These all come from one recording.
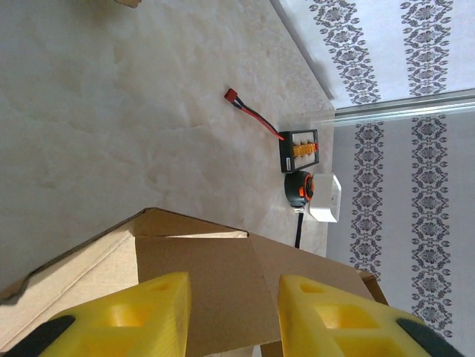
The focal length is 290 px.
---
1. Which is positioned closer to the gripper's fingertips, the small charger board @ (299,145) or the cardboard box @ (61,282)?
The cardboard box
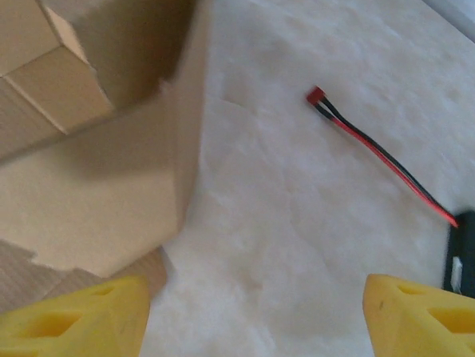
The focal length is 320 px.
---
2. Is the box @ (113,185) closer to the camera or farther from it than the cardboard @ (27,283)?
Closer
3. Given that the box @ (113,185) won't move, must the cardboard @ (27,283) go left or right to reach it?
Right
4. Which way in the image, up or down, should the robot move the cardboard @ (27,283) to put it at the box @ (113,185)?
Up
